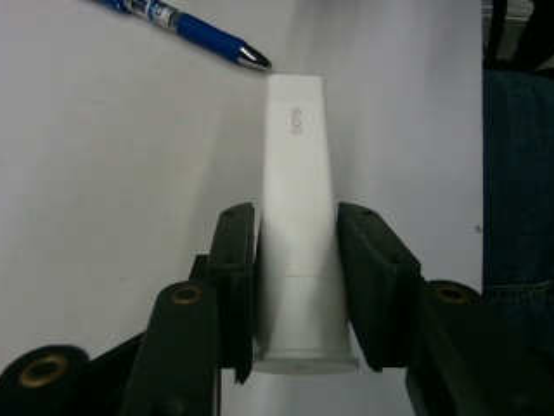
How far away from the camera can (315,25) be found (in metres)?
0.202

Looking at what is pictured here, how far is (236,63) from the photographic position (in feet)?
0.628

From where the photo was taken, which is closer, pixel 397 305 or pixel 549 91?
pixel 397 305

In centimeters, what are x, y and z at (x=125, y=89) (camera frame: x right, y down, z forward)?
(-7.7, -6.0, 18.8)

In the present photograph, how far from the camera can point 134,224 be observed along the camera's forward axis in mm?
162

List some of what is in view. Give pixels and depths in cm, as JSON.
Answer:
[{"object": "blue pen", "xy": [187, 28], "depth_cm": 19.0}, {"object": "stick", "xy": [296, 174], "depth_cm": 8.8}]

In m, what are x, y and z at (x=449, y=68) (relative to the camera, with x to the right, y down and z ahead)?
(0.087, -0.070, 0.192)

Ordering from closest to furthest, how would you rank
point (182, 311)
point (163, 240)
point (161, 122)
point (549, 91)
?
point (182, 311) < point (163, 240) < point (161, 122) < point (549, 91)

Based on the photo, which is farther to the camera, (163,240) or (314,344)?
(163,240)

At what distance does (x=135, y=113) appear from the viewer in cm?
18.3

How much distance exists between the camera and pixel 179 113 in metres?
0.183

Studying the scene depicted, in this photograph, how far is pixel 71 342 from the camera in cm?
14.4

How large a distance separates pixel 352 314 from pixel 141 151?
13.5cm

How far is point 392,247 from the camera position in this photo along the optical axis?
2.73 inches

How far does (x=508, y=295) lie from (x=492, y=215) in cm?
4.7

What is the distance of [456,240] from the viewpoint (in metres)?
0.159

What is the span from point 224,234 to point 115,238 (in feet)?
0.335

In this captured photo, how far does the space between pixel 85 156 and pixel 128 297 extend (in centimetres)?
7.2
